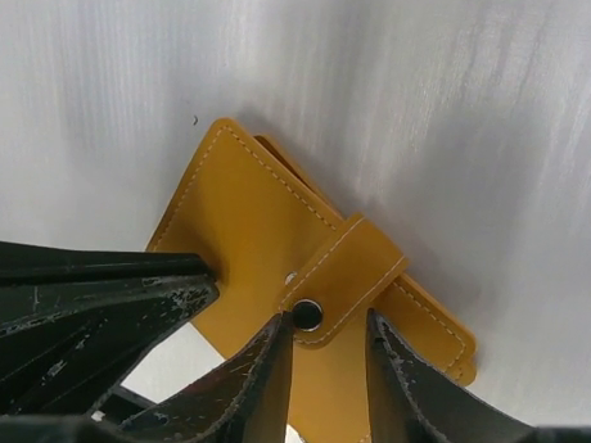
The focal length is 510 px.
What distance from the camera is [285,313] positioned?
14.2 centimetres

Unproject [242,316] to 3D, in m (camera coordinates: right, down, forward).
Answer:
(-0.018, 0.033, 0.174)

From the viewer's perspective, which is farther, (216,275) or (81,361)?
(216,275)

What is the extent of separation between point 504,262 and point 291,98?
0.080m

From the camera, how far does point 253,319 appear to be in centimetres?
17.2

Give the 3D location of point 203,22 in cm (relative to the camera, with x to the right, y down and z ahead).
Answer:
(-2.8, -6.2, 16.4)

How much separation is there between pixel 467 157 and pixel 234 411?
0.305 ft

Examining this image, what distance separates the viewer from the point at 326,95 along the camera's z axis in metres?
0.150

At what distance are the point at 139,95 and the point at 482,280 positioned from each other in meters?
0.133

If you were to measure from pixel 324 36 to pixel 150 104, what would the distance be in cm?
7.1

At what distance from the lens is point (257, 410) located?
8.0 centimetres

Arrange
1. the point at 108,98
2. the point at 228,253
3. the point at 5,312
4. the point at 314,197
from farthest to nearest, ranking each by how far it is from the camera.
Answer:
the point at 108,98 → the point at 228,253 → the point at 314,197 → the point at 5,312

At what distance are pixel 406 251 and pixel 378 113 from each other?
0.137 feet

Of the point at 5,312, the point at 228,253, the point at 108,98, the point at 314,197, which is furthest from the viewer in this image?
the point at 108,98

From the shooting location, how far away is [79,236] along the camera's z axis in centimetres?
22.6

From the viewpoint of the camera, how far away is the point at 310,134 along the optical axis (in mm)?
156

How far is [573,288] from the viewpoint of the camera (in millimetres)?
130

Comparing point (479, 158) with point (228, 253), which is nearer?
point (479, 158)

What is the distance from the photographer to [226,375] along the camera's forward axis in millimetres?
95

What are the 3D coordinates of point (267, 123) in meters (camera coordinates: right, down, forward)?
(-0.008, -0.031, 0.163)

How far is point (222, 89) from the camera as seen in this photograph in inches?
6.59

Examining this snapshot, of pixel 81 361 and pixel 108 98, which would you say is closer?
pixel 81 361
